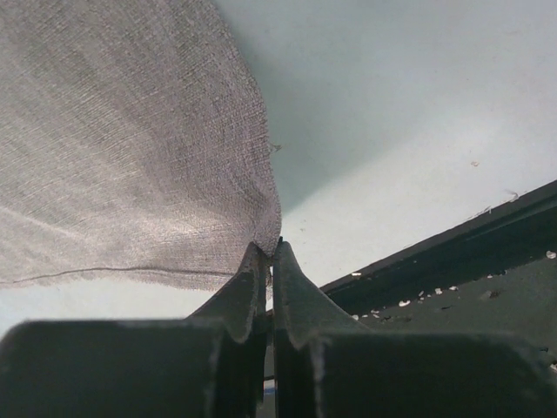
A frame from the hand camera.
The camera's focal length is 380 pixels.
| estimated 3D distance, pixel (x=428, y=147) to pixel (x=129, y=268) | 7.4 inches |
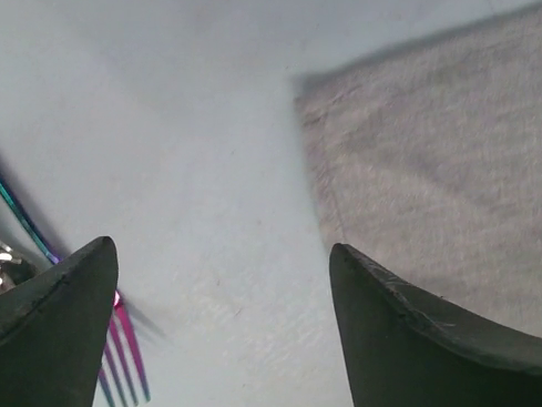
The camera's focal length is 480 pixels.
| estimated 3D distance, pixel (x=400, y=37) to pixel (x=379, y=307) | 4.7 inches |
